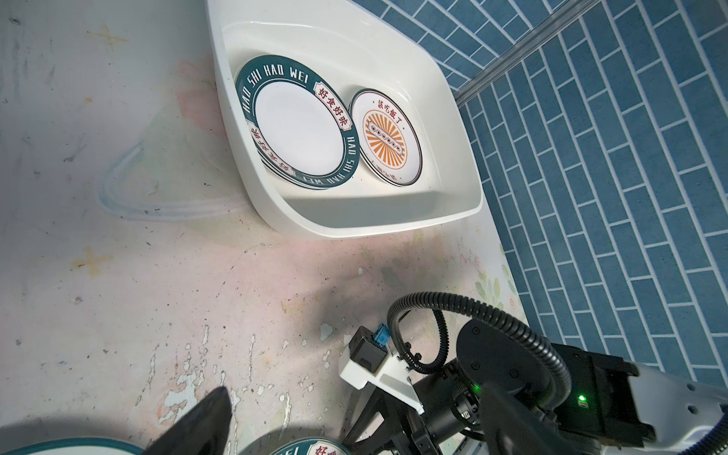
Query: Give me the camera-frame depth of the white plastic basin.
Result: 43.8 centimetres
